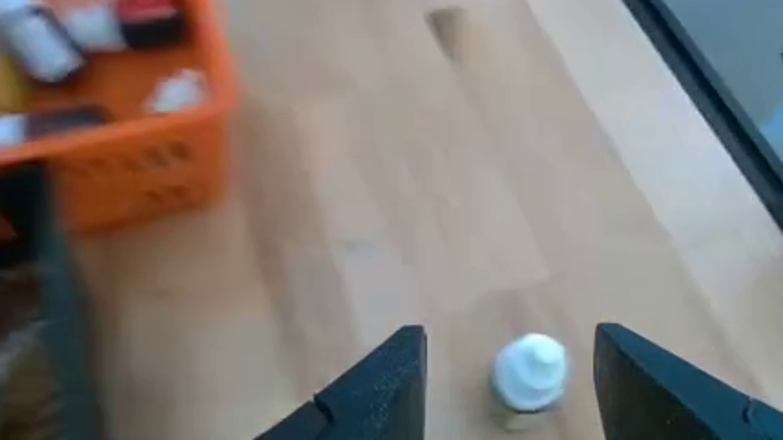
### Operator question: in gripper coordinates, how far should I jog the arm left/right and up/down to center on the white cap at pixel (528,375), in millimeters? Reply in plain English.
Move 9 mm to the right and 27 mm down.

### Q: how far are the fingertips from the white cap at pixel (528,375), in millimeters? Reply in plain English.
43 mm, roughly.

